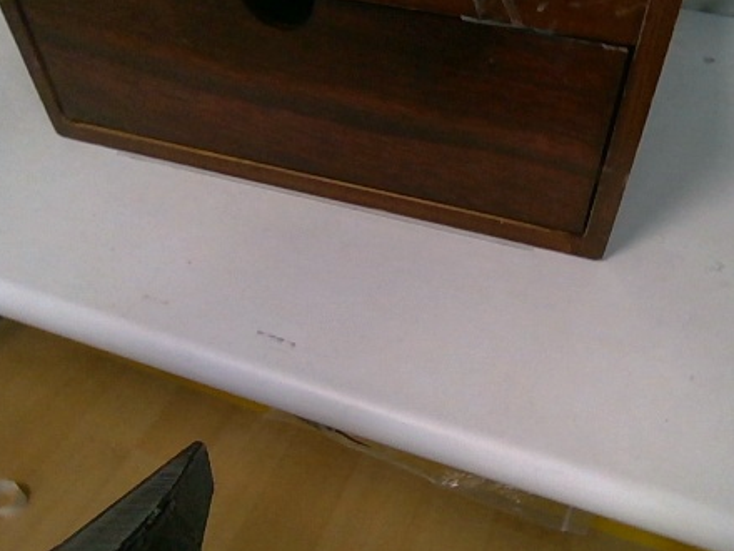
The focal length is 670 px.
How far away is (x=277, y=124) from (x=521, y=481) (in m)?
0.224

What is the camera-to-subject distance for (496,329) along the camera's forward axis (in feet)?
1.033

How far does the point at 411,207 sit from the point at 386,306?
0.068m

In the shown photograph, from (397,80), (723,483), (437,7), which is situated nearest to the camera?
(723,483)

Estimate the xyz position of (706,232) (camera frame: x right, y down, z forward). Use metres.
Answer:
(0.191, -0.024, 0.360)

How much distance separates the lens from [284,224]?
37.5 cm

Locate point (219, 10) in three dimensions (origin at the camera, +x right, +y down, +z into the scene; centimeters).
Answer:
(-7.0, -12.7, 33.1)

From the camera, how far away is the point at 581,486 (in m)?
0.258

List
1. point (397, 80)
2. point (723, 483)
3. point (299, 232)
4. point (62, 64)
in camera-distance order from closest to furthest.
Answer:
point (723, 483) < point (397, 80) < point (299, 232) < point (62, 64)

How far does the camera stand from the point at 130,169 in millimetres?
419

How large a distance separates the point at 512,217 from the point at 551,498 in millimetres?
147

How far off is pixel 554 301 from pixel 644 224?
85mm

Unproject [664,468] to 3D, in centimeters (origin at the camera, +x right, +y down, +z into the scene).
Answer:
(12.2, 7.9, 25.9)

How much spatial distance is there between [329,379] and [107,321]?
116 mm

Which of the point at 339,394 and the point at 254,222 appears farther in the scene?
the point at 254,222

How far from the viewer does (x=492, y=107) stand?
307 millimetres

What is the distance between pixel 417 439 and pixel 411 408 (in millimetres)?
14

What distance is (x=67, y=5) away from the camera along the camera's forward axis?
0.368 m

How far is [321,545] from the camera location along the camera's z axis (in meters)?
1.015

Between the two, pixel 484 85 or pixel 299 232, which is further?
pixel 299 232

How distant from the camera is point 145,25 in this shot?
356mm

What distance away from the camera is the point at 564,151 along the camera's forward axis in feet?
1.010

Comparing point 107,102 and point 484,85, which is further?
point 107,102
